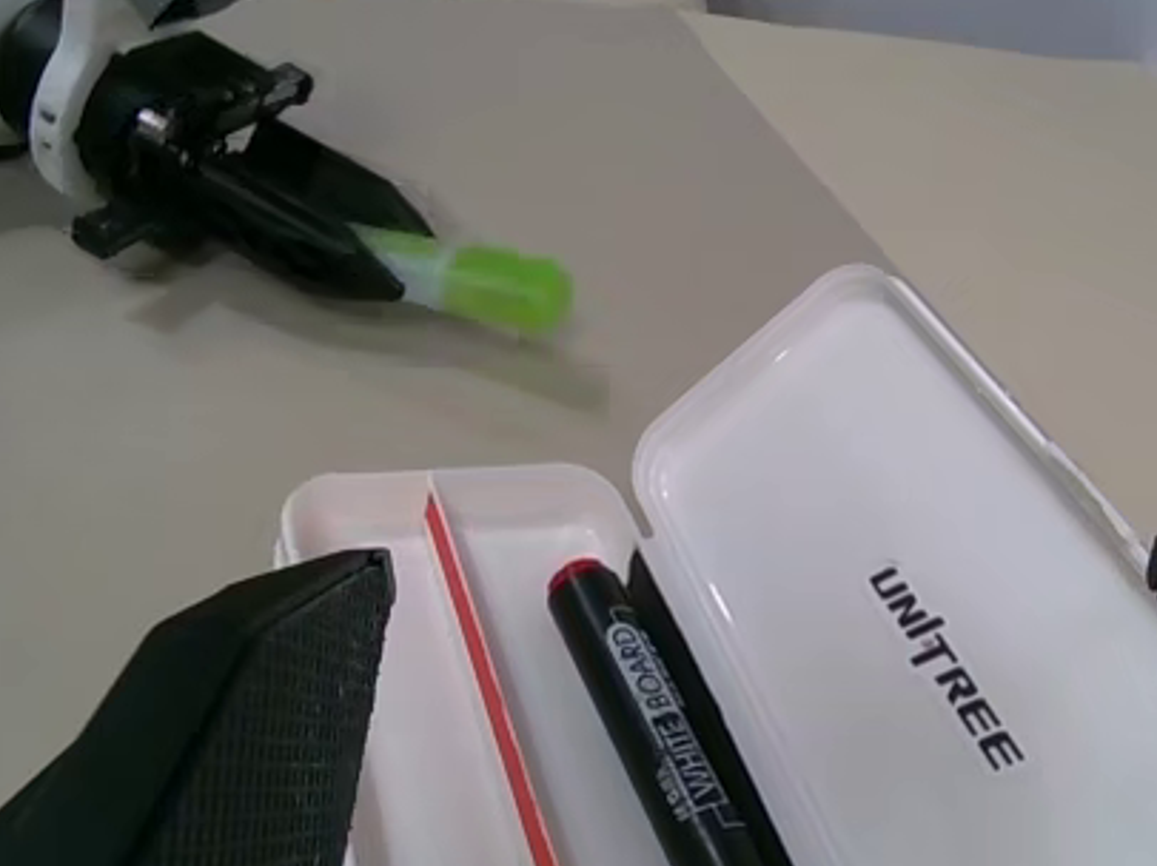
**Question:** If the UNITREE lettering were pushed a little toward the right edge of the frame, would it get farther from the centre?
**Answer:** Yes

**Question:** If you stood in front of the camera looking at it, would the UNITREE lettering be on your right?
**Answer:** No

